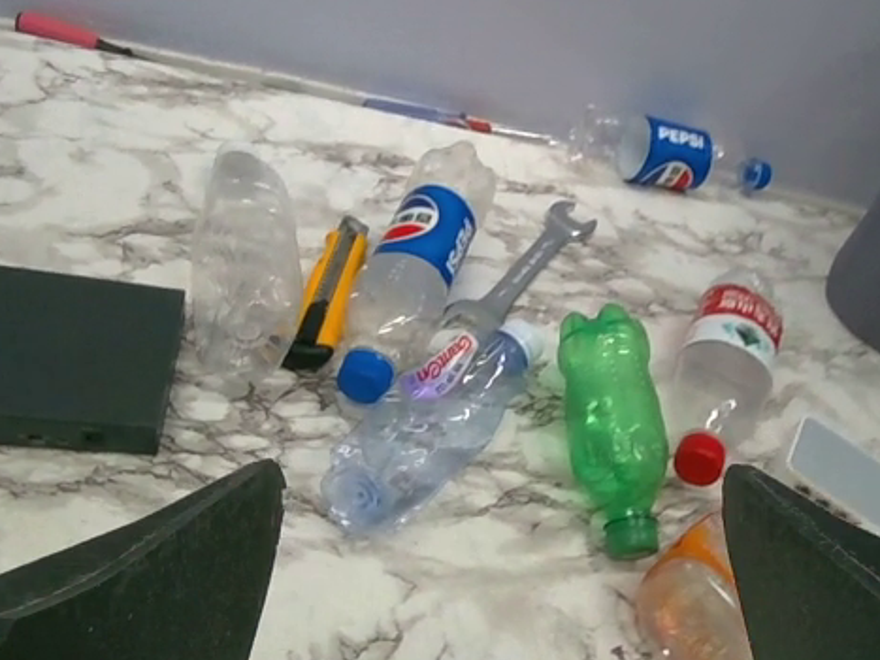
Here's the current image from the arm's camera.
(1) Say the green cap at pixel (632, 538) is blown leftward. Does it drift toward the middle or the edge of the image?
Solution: the middle
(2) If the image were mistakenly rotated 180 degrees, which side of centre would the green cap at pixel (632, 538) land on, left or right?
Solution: left
